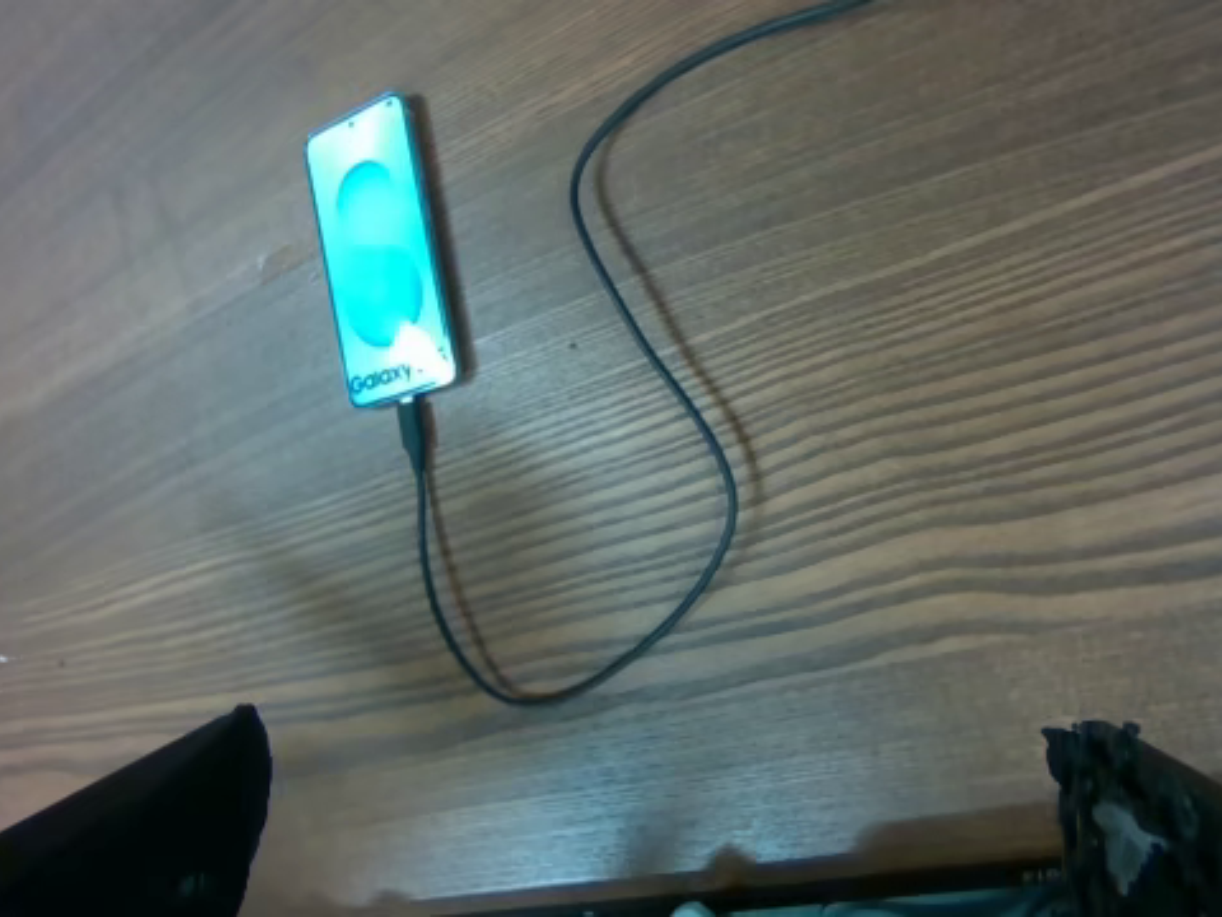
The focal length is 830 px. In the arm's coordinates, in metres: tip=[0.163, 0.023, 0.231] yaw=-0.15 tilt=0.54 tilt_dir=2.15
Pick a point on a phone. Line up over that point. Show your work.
Phone: at (365, 174)
Where the gripper would land: (902, 527)
Gap right in the image: about -0.263 m
Gap up in the image: about 0.165 m
Image right, in the arm's axes = (cos(yaw), sin(yaw)) = (cos(-0.15), sin(-0.15)) = (0.989, -0.149)
Image up, in the arm's axes = (-sin(yaw), cos(yaw)) = (0.149, 0.989)
Move = gap right * image right + gap up * image up = -0.263 * (0.989, -0.149) + 0.165 * (0.149, 0.989) = (-0.236, 0.202) m
New position = tip + move = (0.163, 0.023) + (-0.236, 0.202) = (-0.073, 0.225) m
Distance to move = sqrt((-0.236)^2 + 0.202^2) = 0.311 m
Lined up to begin with (within 0.02 m)? 0.311 >= 0.02, so no
